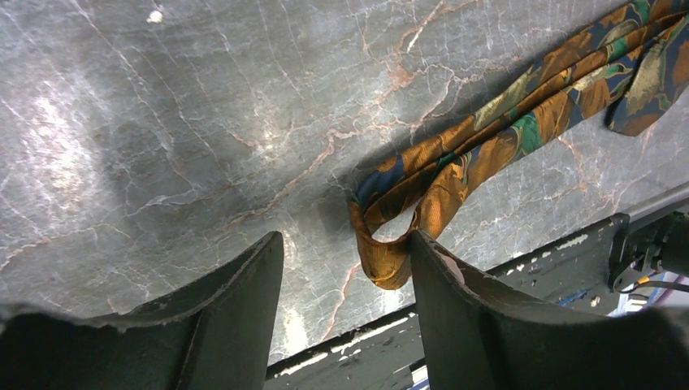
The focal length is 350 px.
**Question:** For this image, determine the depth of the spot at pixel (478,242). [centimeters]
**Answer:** 23.8 cm.

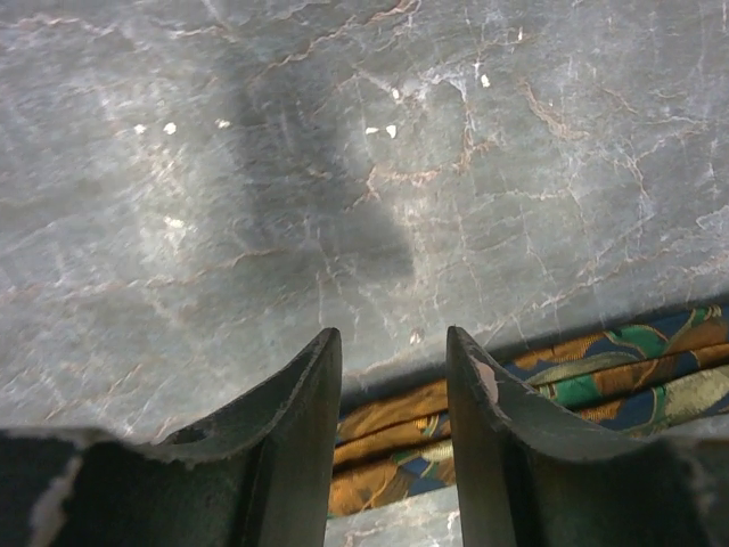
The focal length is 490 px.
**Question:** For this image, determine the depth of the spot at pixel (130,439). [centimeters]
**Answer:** 17.6 cm.

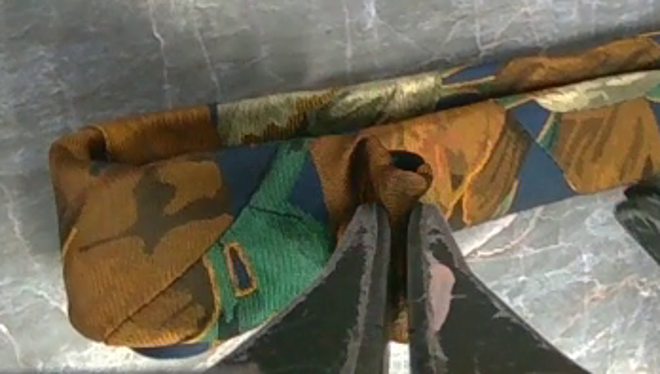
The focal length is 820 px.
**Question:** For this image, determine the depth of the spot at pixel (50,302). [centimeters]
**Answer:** 16.7 cm.

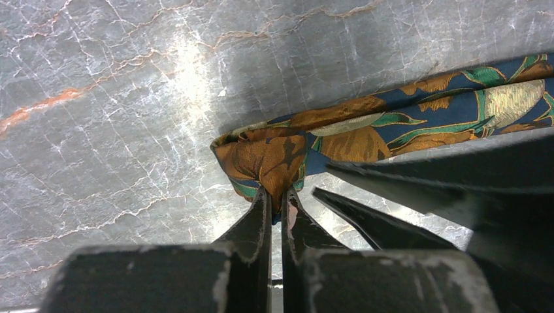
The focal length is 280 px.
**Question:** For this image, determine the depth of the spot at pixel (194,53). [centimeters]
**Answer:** 15.7 cm.

